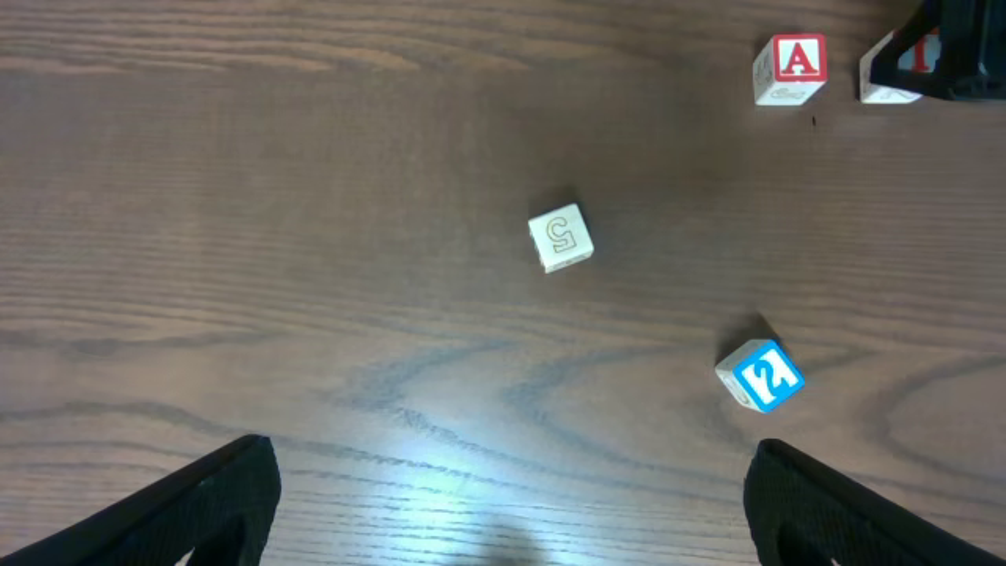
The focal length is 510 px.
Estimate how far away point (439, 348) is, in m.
0.322
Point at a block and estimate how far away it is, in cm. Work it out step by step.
Pixel: (791, 62)
Opposite edges: (790, 35), (790, 104)
Apparent span = 104 - 35 = 69 px
Actual span ~ 4.0 cm
Depth = focal length * actual span / apparent span = 510 * 4.0 / 69 = 29.6 cm
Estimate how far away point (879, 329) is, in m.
0.305
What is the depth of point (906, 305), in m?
0.305
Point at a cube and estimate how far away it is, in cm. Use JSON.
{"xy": [760, 374], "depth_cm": 27.8}
